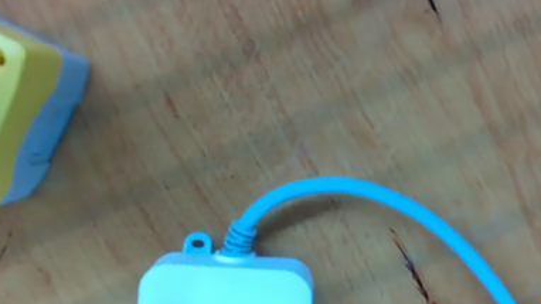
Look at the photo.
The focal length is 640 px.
* **pixel (425, 54) camera distance:** 29.0cm
* **distance from pixel (325, 69) to pixel (160, 37):** 7.6cm
* **sensor-to-pixel (377, 198) distance:** 28.0cm
* **pixel (339, 176) camera distance:** 29.6cm
* **pixel (453, 19) camera depth:** 28.9cm
* **pixel (160, 37) range from camera:** 29.9cm
* **pixel (325, 69) depth value:** 29.4cm
